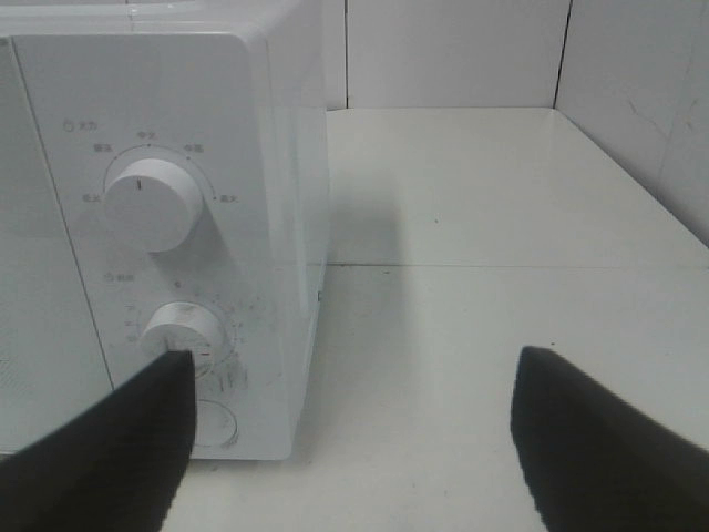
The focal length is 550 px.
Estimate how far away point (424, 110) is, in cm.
111.3
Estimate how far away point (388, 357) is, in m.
0.432
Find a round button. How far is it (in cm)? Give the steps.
Pixel: (153, 202)
Edges: (117, 236), (188, 175)
Span in pixels = sqrt((188 - 117)^2 + (236 - 175)^2) = 94 px
True span: about 4.0 cm
Distance = focal length * true span / span in pixels = 550 * 4.0 / 94 = 23.4 cm
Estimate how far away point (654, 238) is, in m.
0.615
